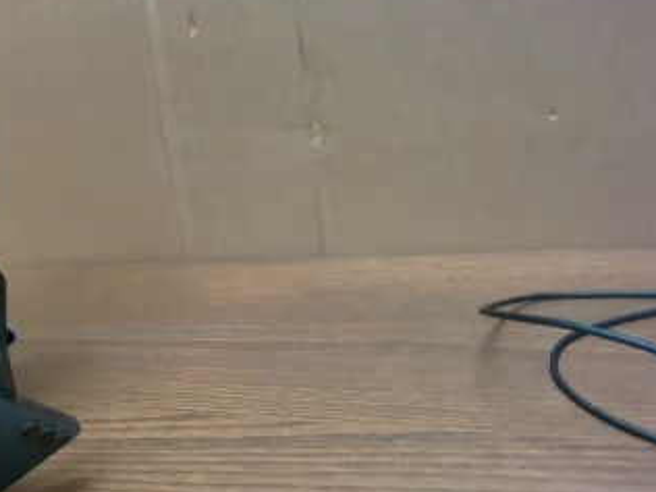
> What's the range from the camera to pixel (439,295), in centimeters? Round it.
The camera is 56 cm from pixel (439,295).
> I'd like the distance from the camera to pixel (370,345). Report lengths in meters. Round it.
Roughly 0.50 m from the viewpoint.
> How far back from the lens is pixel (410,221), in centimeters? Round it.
The depth is 63 cm.
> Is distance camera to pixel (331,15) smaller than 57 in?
yep
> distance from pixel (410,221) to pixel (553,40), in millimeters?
Around 180 mm.
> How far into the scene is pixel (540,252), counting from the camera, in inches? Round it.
The depth is 24 in.
